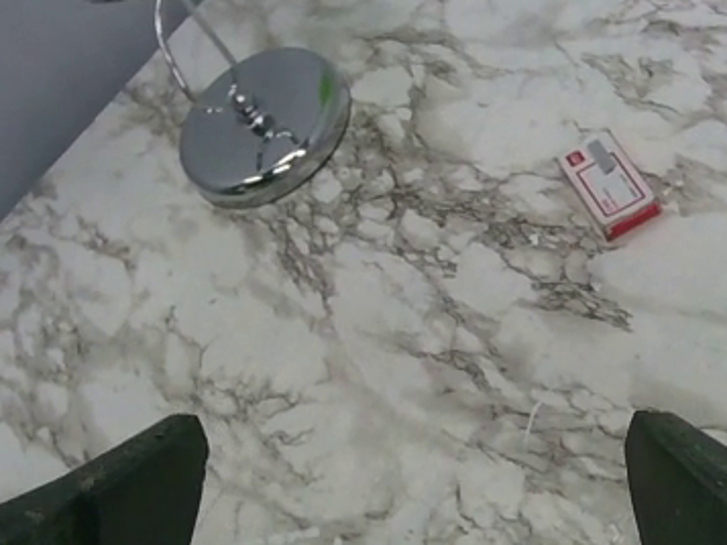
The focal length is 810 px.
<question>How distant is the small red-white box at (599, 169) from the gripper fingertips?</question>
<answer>approximately 38.1 cm</answer>
